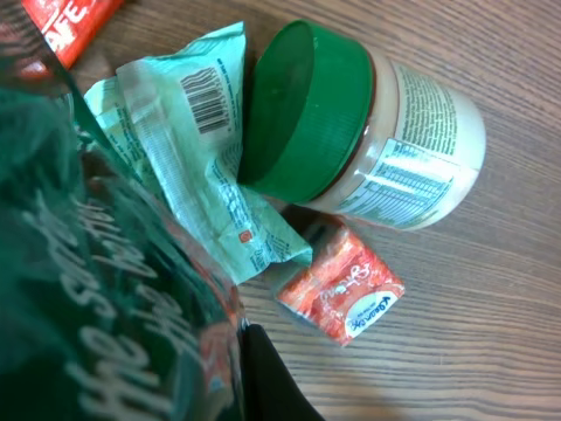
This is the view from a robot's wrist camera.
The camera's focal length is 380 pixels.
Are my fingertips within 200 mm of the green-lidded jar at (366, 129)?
Yep
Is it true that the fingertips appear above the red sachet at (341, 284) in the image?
Nope
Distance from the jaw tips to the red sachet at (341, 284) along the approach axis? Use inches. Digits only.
4.0
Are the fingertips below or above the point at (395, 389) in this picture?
Above
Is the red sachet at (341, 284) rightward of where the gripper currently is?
Yep
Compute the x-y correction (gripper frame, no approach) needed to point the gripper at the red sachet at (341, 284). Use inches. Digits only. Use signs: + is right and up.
2.5, -2.3
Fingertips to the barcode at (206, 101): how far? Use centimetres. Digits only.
8.7
